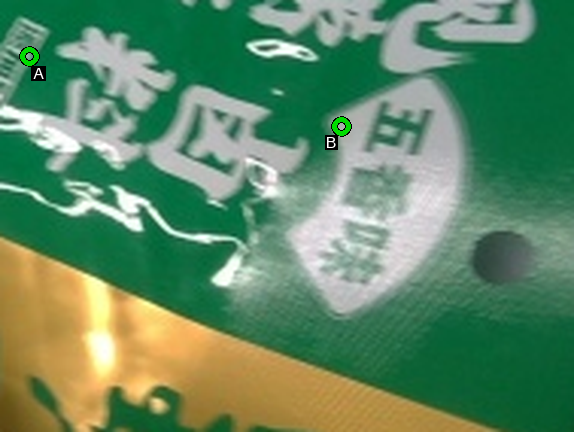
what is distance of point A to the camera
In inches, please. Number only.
4.8
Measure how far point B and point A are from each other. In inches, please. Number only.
2.4
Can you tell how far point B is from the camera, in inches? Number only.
4.4
